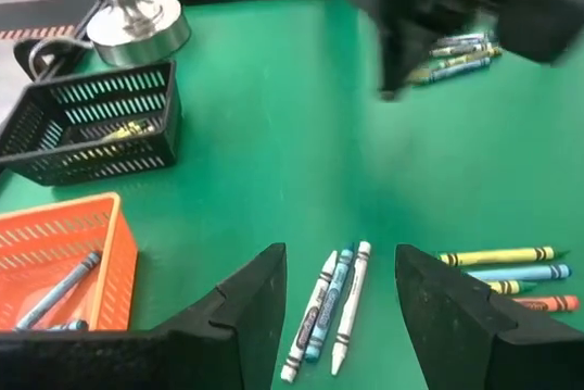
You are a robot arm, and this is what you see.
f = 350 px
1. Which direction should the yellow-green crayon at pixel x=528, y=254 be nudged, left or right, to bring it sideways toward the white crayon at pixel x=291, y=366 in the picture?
left
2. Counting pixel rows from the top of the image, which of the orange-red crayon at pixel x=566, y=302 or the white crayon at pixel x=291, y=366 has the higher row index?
the white crayon
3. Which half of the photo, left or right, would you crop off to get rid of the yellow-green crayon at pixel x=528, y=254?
right
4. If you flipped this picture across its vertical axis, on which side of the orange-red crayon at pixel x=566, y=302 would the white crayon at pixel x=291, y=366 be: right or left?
right
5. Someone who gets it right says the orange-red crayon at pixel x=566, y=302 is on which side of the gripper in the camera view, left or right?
right
